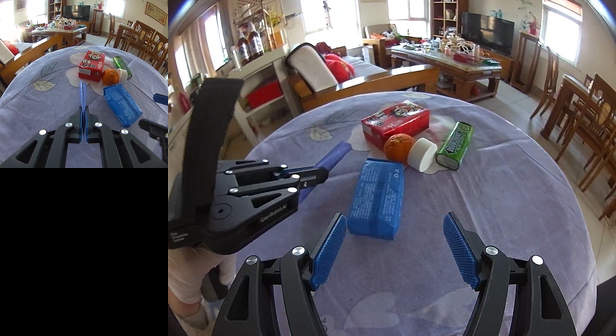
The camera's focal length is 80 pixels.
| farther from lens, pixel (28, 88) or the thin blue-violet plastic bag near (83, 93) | pixel (28, 88) |
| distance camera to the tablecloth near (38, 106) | 0.126 m |
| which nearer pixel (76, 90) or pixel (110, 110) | pixel (110, 110) |
